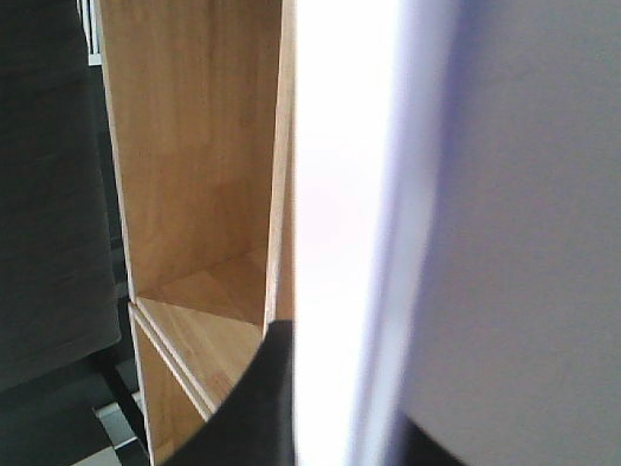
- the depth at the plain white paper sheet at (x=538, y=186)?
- About 23.3 cm from the camera.
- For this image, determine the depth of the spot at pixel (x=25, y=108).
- Maybe 105.7 cm.
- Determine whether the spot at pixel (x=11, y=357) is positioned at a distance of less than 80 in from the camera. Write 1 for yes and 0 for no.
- 1
